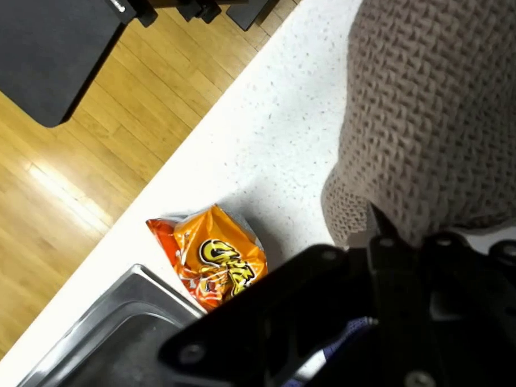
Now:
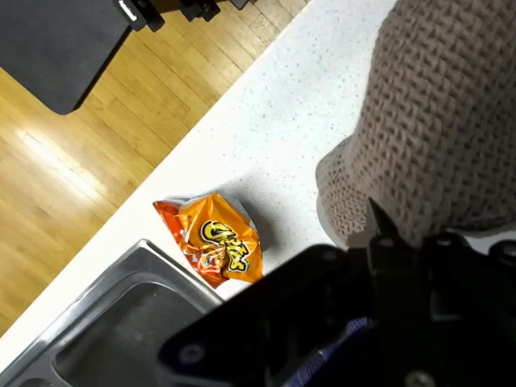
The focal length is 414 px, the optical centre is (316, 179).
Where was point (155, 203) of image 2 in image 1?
[148, 222]
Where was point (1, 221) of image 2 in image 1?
[5, 254]
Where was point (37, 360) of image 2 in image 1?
out of view
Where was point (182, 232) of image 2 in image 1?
[178, 253]
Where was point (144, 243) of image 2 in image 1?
[139, 269]
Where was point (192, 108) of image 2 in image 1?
hidden
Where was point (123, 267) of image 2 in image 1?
[115, 296]
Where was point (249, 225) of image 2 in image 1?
[254, 243]
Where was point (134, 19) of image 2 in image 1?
[123, 9]
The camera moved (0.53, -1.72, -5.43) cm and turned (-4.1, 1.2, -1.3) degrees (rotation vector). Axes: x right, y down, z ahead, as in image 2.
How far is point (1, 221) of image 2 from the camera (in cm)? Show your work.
In image 1: (5, 254)
Lens distortion: small
Without the rotation = (5, 254) rotated by (4.1, -1.2, 1.3) degrees = (-7, 218)
Parallax in x = -7 - 1 = -8 px, too small to triangulate
Depth by eye ≈ 185.1 cm
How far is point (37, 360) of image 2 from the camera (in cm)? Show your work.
In image 1: out of view, so can't triangulate
Depth by eye ≈ 69.1 cm
